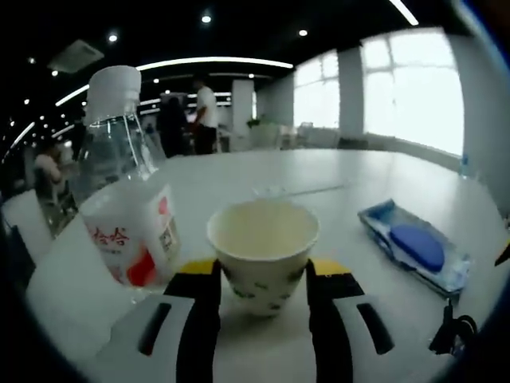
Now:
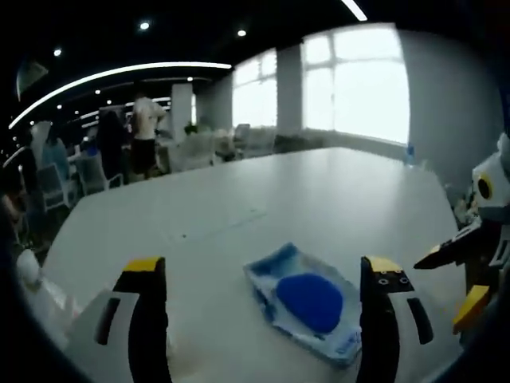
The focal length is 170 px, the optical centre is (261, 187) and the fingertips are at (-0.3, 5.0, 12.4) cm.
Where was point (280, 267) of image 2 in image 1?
[386, 216]
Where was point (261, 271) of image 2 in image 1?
[373, 217]
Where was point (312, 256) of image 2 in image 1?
[410, 213]
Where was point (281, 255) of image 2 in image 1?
[386, 207]
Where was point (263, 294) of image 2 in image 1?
[382, 235]
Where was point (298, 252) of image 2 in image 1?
[398, 208]
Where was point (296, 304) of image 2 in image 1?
[410, 246]
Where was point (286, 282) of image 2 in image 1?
[396, 228]
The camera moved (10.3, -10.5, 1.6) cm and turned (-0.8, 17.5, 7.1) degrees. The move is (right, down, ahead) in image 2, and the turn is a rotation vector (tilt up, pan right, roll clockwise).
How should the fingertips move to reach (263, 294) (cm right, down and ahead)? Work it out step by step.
Same point in image 1: (382, 235)
Lens distortion: too large to triangulate
Depth ≈ 20.4 cm
Right of the camera ≈ 0.2 cm
Down from the camera ≈ 15.0 cm
Offset = (right, down, depth) - fingertips = (0.2, 15.0, 20.4) - (-0.3, 5.0, 12.4) = (0.5, 10.0, 8.0) cm
Between the fingers? no
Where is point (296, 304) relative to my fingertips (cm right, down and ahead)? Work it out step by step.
Same point in image 1: (410, 246)
Lens distortion: too large to triangulate
Depth ≈ 18.6 cm
Right of the camera ≈ 4.6 cm
Down from the camera ≈ 15.8 cm
Offset = (right, down, depth) - fingertips = (4.6, 15.8, 18.6) - (-0.3, 5.0, 12.4) = (4.9, 10.8, 6.2) cm
Between the fingers? no
